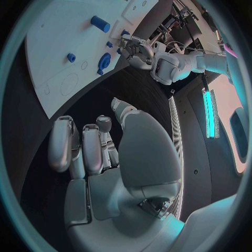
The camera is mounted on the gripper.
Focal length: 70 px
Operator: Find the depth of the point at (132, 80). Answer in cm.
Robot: About 134.5 cm.
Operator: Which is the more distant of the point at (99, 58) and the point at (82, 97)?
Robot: The point at (82, 97).
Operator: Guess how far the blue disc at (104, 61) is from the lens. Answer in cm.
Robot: About 21.9 cm.
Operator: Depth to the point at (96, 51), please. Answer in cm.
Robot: About 15.6 cm.
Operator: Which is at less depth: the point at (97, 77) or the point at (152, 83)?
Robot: The point at (97, 77).
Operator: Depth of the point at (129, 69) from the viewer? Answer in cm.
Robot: About 141.7 cm.
